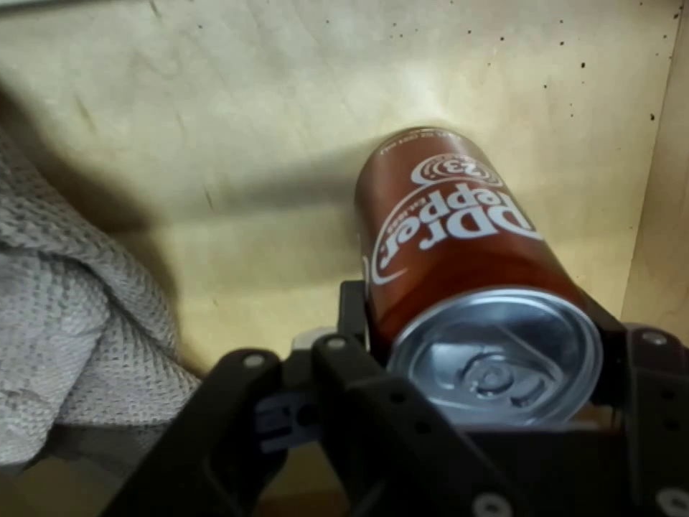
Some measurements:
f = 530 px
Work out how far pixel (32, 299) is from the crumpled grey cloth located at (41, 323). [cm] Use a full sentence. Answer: The 3D distance between pixel (32, 299) and the crumpled grey cloth located at (41, 323) comes to 1.2cm.
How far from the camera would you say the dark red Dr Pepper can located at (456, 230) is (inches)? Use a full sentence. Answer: In camera coordinates, the dark red Dr Pepper can located at (456, 230) has a depth of 5.2in.
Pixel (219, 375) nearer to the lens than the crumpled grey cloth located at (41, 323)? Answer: yes
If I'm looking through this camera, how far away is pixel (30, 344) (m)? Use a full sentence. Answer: The camera is separated from pixel (30, 344) by 0.207m.
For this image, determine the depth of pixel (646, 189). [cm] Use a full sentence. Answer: From where the picture was taken, pixel (646, 189) is about 21.7cm away.
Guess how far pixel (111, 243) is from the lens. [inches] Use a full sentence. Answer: The camera is separated from pixel (111, 243) by 7.4in.
